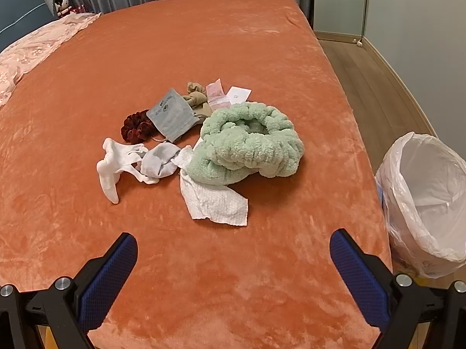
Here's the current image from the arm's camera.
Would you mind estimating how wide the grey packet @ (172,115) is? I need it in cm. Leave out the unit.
7.7
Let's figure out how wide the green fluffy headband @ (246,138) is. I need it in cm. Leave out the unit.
16.3
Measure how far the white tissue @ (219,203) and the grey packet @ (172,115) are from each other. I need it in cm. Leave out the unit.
21.0
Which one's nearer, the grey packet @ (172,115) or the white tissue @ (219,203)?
white tissue
